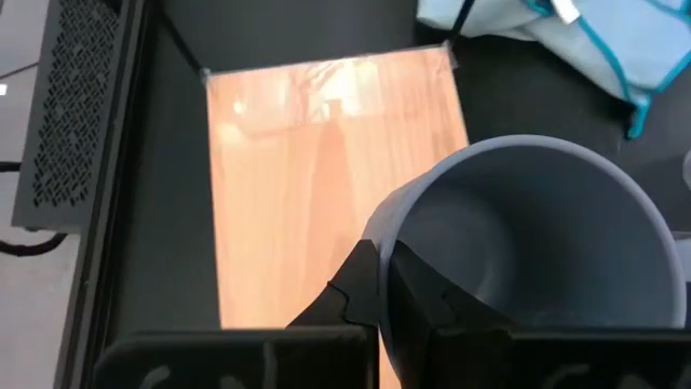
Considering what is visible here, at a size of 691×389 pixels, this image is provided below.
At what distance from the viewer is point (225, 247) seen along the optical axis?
24.7 cm

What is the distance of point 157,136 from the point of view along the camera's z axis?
0.311 m

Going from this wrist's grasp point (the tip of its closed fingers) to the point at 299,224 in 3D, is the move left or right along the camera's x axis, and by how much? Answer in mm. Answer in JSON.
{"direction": "left", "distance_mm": 45}

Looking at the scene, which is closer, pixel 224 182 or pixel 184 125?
pixel 224 182

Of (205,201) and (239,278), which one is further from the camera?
(205,201)

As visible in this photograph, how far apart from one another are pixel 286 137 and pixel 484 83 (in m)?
0.187

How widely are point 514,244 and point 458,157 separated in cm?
6.9

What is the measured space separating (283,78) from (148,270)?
193 mm

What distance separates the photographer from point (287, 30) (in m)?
0.329

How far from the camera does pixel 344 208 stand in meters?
0.256

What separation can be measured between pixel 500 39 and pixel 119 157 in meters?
0.358

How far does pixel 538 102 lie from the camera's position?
0.312 meters

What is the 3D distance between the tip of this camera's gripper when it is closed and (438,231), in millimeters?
49

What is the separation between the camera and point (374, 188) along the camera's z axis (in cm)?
25.9

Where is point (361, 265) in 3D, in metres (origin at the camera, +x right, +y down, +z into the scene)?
(0.003, 0.016, 0.084)

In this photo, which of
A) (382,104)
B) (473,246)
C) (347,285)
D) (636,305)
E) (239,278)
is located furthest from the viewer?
(382,104)

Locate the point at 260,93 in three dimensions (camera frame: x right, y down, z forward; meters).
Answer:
(-0.068, -0.081, 0.269)

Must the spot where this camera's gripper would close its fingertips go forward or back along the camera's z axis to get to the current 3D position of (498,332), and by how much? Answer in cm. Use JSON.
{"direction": "back", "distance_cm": 7.1}

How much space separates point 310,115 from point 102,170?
0.605 feet

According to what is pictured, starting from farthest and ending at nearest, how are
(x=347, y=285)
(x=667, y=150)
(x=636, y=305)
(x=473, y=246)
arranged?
(x=667, y=150) → (x=473, y=246) → (x=636, y=305) → (x=347, y=285)

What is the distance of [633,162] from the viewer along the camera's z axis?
0.985 ft

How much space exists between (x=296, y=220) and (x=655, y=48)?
0.345m

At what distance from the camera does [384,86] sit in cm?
27.2

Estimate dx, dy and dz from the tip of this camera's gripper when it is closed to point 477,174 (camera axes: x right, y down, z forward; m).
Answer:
(0.036, -0.027, 0.014)

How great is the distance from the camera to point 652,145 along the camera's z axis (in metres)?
0.303

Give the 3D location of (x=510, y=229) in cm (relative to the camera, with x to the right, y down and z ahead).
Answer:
(6.6, 1.3, 14.1)

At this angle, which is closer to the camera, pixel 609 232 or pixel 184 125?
pixel 609 232
